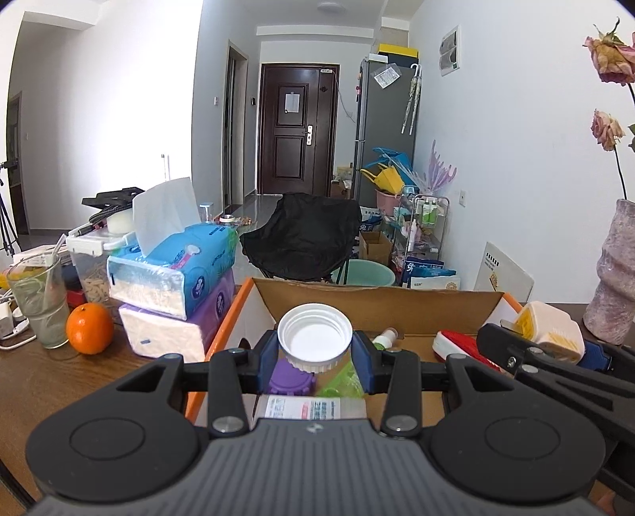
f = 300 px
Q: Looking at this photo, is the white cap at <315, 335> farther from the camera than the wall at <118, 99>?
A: No
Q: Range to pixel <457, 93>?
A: 1.57 m
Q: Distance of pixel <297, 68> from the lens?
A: 3.74 m
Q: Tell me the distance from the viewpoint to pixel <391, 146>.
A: 2.62 m
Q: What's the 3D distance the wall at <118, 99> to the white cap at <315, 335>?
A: 3.07 m
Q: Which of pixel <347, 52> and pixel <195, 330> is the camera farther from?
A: Pixel <347, 52>
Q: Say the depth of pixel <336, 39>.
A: 3.45 m
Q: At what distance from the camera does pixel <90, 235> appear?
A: 0.30 m
